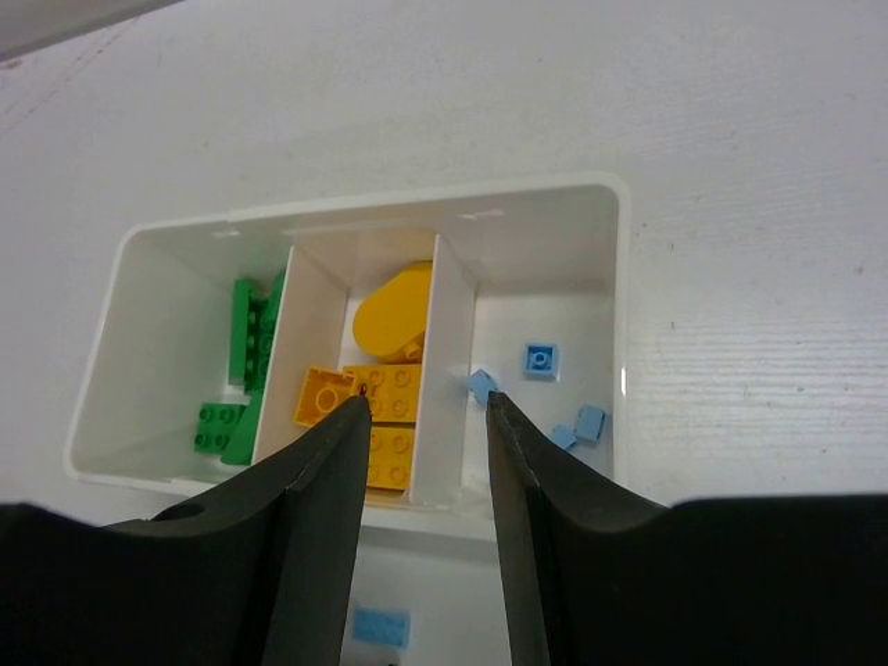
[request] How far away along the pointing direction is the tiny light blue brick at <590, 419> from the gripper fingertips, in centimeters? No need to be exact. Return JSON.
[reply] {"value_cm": 6}
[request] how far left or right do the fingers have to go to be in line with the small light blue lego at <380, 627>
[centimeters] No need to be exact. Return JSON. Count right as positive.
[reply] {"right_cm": -3}
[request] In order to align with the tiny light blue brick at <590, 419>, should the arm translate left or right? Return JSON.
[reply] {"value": "right"}
